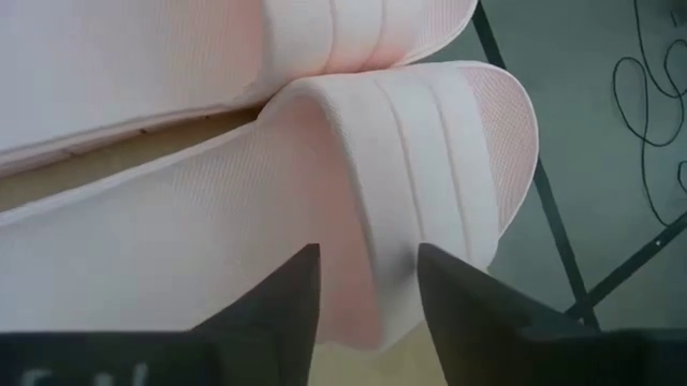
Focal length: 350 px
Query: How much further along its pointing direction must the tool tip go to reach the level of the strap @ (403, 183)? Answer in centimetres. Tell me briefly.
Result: The strap @ (403, 183): 2cm.
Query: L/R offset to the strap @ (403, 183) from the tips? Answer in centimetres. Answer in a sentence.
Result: It's 1cm right.
